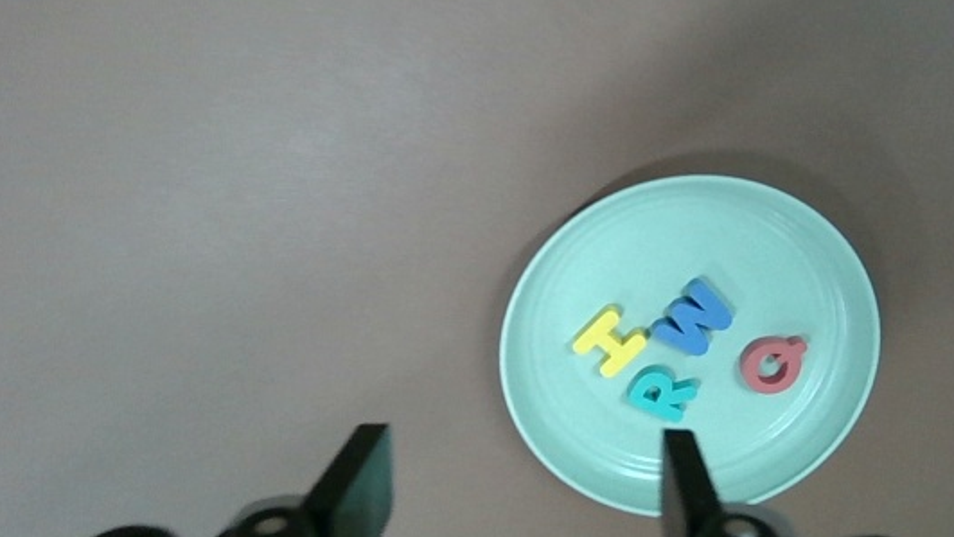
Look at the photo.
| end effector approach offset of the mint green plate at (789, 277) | 8.4 inches |
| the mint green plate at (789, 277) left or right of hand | right |
